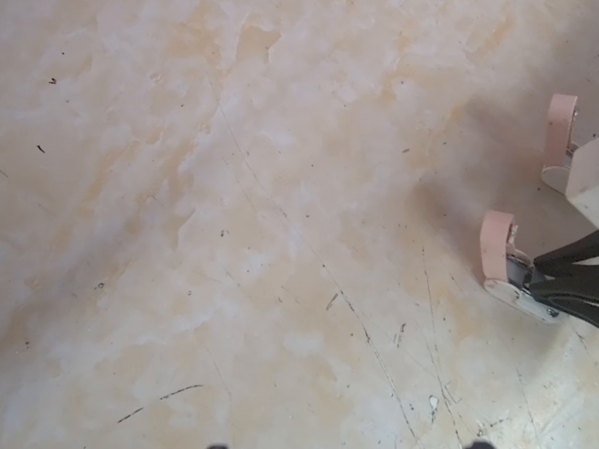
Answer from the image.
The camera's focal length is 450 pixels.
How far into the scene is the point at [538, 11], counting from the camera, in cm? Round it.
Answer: The camera is 41 centimeters from the point at [538, 11].
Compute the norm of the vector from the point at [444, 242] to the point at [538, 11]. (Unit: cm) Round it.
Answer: Roughly 25 centimeters in a straight line.
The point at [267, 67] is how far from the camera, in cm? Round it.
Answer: That's 35 centimeters.
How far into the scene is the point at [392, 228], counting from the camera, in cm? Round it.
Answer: The point at [392, 228] sits about 33 centimeters away.
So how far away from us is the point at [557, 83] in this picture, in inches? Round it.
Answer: About 15 inches.
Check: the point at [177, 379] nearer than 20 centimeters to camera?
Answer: nope
